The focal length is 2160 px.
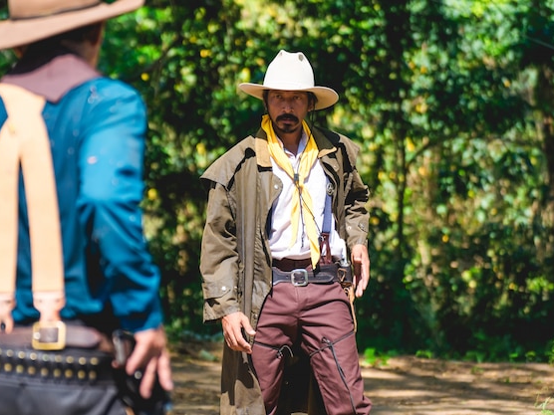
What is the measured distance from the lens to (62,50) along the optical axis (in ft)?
19.5

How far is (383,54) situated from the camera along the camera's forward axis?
83.2 ft

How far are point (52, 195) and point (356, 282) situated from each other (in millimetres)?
5869

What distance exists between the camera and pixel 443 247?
28528 millimetres

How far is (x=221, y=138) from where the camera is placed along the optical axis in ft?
82.8

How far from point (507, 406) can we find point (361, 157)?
472 inches

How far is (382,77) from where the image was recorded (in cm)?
2540

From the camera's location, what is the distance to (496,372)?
68.7 feet

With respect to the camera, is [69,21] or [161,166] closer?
[69,21]

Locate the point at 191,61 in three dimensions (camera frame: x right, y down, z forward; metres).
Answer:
(-0.99, -1.69, 25.00)

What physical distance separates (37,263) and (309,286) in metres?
5.06

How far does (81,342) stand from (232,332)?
4.67 m

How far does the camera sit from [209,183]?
35.5 feet

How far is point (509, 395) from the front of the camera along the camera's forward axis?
18.3 meters

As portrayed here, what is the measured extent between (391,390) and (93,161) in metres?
13.5

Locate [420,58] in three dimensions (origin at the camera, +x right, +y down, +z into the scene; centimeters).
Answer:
(176, -182, 2633)

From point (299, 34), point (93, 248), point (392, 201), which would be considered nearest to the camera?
point (93, 248)

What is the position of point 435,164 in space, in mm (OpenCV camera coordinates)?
(2097, -565, 28498)

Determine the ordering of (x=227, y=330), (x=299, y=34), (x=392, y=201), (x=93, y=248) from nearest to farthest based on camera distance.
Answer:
(x=93, y=248)
(x=227, y=330)
(x=299, y=34)
(x=392, y=201)

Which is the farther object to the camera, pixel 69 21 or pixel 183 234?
pixel 183 234

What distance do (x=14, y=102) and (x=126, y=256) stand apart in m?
0.66

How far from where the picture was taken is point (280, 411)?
10.9 metres

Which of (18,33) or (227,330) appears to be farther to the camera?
(227,330)
